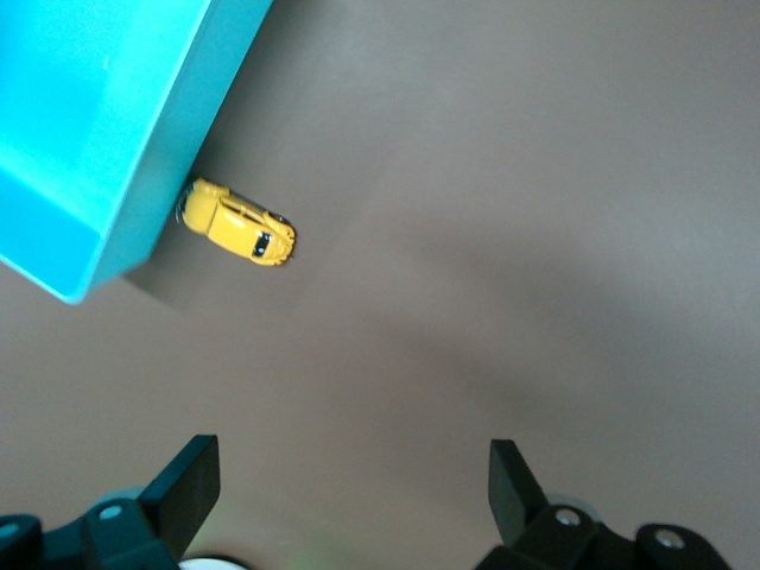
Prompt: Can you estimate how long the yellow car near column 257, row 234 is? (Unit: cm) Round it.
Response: 11

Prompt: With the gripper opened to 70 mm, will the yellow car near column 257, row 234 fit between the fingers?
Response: Yes.

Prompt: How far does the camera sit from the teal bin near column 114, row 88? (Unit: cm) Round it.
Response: 42

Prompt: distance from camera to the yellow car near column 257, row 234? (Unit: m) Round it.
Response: 0.41

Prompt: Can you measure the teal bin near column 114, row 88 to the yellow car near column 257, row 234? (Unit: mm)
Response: 192

